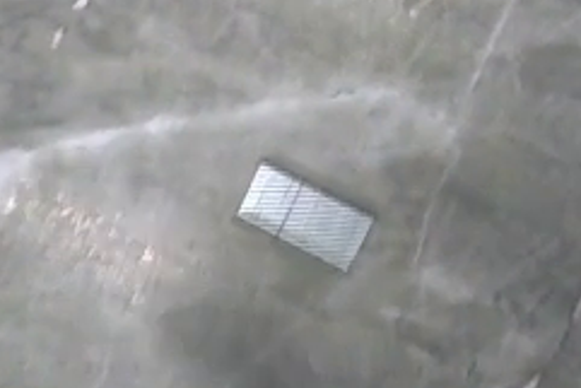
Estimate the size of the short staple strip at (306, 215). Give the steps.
True size: about 2.4 cm
Opposite edges: (249, 187), (363, 244)
Size in pixels = sqrt((363 - 249)^2 + (244 - 187)^2) = 127 px
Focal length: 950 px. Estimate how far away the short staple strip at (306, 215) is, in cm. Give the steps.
Distance from the camera = focal length * true size / size in pixels = 950 * 2.4 / 127 = 18.0 cm
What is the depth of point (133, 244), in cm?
19.1
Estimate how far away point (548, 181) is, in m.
0.169
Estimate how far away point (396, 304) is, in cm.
18.1
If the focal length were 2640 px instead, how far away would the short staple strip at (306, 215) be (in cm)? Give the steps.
Distance from the camera = focal length * true size / size in pixels = 2640 * 2.4 / 127 = 49.9 cm
